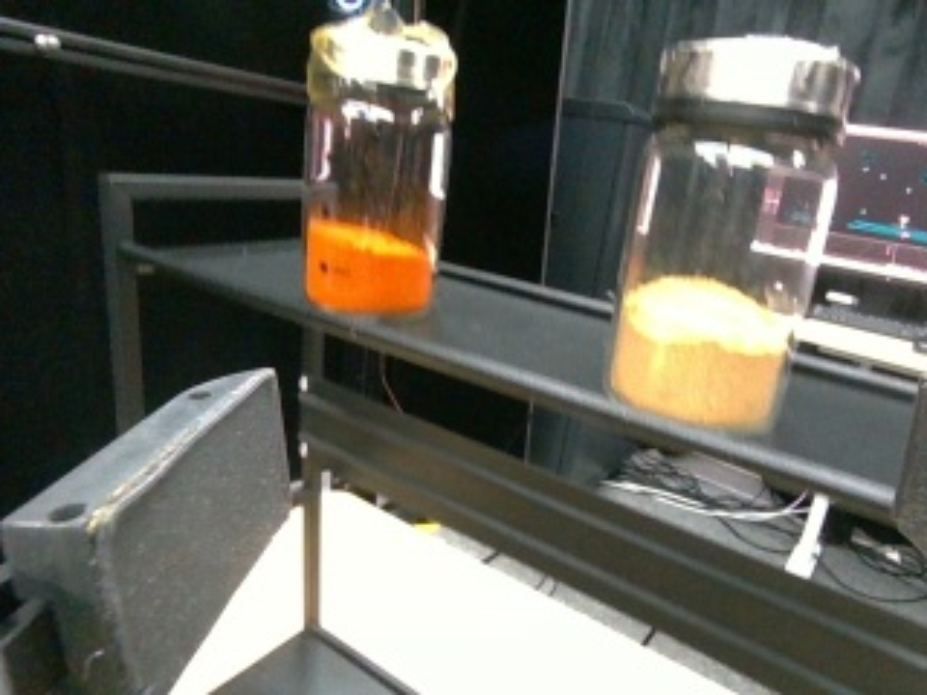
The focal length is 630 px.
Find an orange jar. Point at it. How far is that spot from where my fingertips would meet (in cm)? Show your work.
Where the fingertips would meet: pixel (582, 384), depth ≈ 11.2 cm
Orange jar: pixel (372, 175), depth ≈ 24.2 cm
Ahead = object depth − fingertip depth = 24.2 − 11.2 = 13.0 cm
Right of the fingertips ≈ -7.0 cm
Down from the fingertips ≈ -7.3 cm
Distance = √(ahead² + right² + down²) = √(13.0² + (-7.0)² + (-7.3)²) = 16.5 cm
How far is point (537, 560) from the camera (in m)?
0.318
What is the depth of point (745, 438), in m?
0.181
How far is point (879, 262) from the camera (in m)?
1.823
